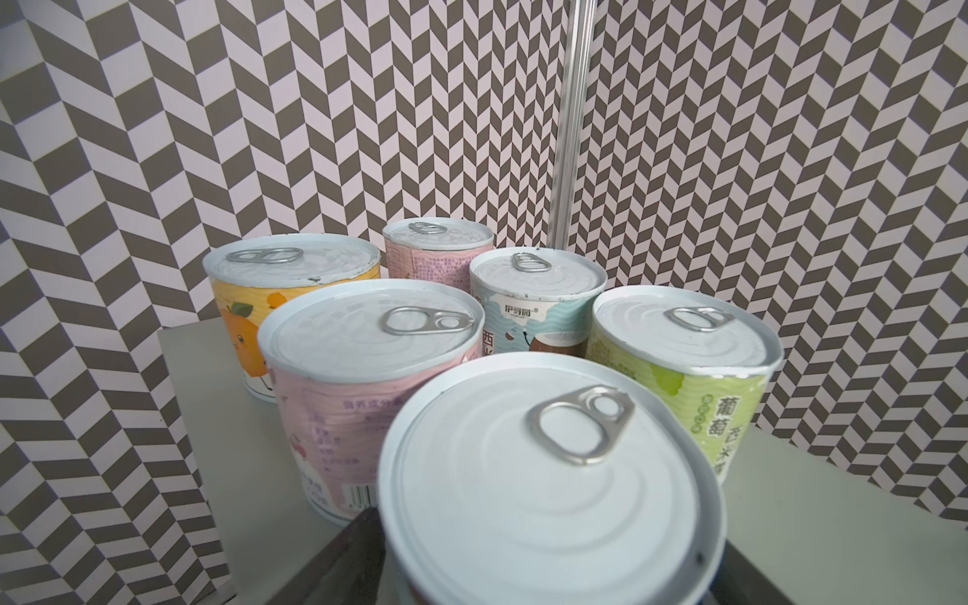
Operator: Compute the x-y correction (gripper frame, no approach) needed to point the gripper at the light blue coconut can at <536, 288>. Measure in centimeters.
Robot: You'd move 1.0 centimeters to the right and 2.9 centimeters up.
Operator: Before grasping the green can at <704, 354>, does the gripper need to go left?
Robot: No
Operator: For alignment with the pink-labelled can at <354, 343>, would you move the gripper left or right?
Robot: Left, judging by the image.
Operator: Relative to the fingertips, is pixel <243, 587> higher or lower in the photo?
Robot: Pixel <243, 587> is lower in the photo.
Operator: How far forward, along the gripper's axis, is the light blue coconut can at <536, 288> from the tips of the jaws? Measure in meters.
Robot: Approx. 0.099 meters.
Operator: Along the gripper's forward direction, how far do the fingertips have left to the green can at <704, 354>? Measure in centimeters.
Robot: That'd be 5.0 centimeters.
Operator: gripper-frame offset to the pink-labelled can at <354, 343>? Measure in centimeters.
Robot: The TCP reaches the pink-labelled can at <354, 343> after a tool-frame translation of 5.3 centimeters to the left, 3.4 centimeters up and 3.6 centimeters forward.
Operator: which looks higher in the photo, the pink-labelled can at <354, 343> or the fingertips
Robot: The pink-labelled can at <354, 343> is higher in the photo.
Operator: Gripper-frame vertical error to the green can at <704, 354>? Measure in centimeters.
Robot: The TCP, moving up or down in the end effector's frame to center on the green can at <704, 354>, needs to go 2.2 centimeters up.
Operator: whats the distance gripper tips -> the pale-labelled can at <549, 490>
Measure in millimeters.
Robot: It's 28 millimeters.
